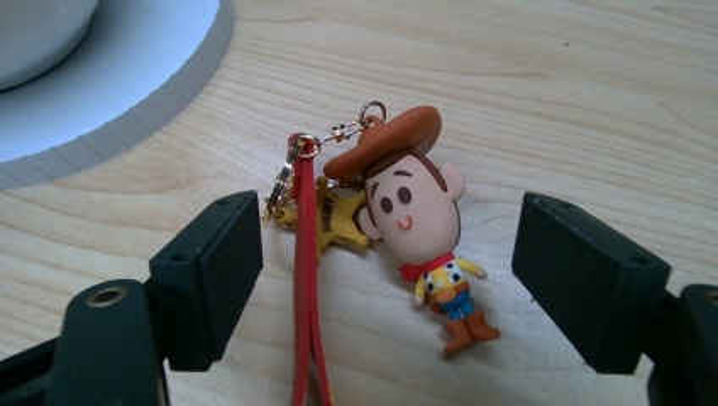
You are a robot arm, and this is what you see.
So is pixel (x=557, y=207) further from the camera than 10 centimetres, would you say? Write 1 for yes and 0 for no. 0
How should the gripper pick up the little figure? Close the fingers gently around its large head and lift slowly so the attached strap and charm can follow.
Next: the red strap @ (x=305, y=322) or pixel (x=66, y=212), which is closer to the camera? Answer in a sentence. From the camera's viewpoint, the closer of the red strap @ (x=305, y=322) and pixel (x=66, y=212) is the red strap @ (x=305, y=322).
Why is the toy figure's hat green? The hat isn't green; it's brown.
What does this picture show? A cowboy figure keychain with a strap lies on a light wooden surface between dark gripper fingers, with a round white object in the corner.
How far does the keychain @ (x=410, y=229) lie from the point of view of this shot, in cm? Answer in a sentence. The picture puts the keychain @ (x=410, y=229) at a depth of 10.6 centimetres.
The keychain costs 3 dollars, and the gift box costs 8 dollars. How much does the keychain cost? The keychain costs 3 dollars.
